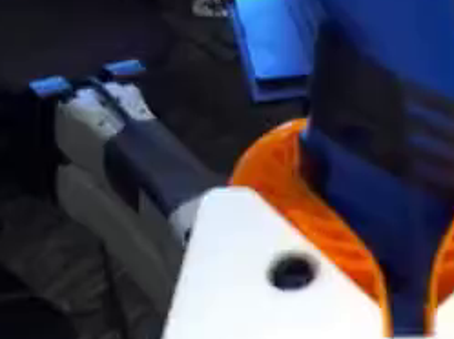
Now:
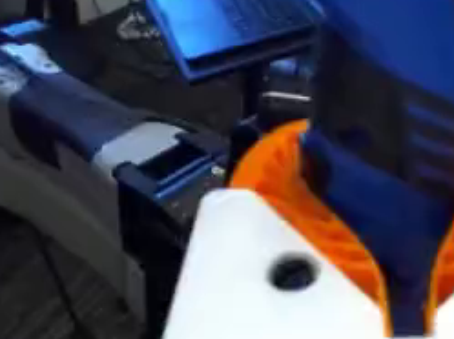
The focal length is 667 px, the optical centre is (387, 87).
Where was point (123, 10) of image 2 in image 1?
out of view
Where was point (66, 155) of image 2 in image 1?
[146, 203]
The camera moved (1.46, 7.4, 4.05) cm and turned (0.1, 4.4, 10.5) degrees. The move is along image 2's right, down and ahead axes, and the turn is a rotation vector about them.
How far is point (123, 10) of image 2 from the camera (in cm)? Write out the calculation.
Same point in image 1: out of view, so can't triangulate
Estimated depth ≈ 312.4 cm
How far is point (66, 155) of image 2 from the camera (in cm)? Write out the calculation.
Same point in image 1: (146, 203)
Lens distortion: small
Without the rotation = (146, 203) rotated by (-0.1, -4.4, -10.5) degrees = (113, 256)
Shift in y = 256 − 155 = 101 px
Pixels from centre = 256 − 87 = 169 px
Depth = (focal length × move down − pixels from centre × move ahead) ÷ shift = (667 × 7.4 − 169 × 4.05) ÷ 101 = (4935.8 − 684.45) ÷ 101 = 4251.35 ÷ 101 = 42.1 cm
